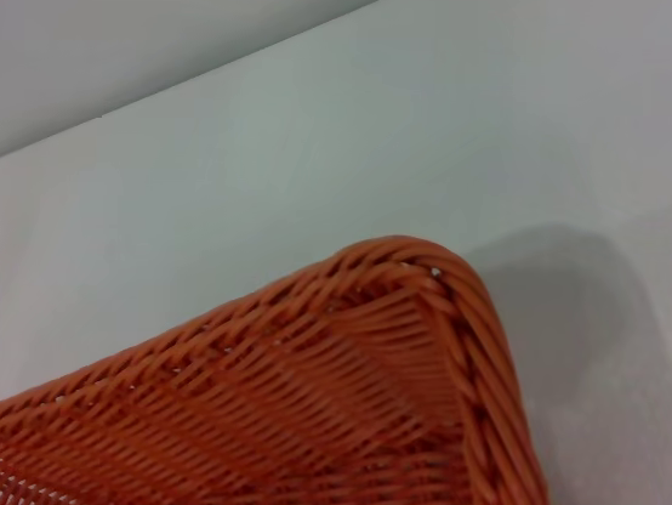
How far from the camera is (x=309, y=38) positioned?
427 millimetres

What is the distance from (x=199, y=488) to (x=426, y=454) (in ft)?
0.348

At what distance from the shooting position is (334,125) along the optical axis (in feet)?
1.282

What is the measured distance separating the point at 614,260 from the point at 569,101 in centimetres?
8.0

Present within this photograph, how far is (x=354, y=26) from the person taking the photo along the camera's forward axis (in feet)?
1.358

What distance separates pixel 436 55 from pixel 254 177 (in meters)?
0.116

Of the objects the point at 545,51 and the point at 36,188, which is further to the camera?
the point at 36,188

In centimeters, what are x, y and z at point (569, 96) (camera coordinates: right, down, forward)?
(10.5, -7.0, 33.0)

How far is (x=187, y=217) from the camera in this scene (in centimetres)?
41.7

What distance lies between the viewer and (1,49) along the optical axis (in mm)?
433

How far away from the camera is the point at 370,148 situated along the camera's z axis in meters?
0.373

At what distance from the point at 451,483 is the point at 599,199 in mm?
130

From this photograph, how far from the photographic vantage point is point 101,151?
1.569 ft

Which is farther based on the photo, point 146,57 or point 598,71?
point 146,57

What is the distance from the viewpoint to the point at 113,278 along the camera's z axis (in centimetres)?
42.8

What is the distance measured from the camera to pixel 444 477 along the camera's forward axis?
27.1 cm

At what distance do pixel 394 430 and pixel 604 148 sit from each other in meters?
0.147

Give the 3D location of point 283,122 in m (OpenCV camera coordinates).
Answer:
(-0.029, -0.073, 0.410)

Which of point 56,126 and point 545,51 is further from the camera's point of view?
point 56,126

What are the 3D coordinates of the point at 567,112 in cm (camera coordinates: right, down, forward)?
(10.3, -6.2, 32.7)
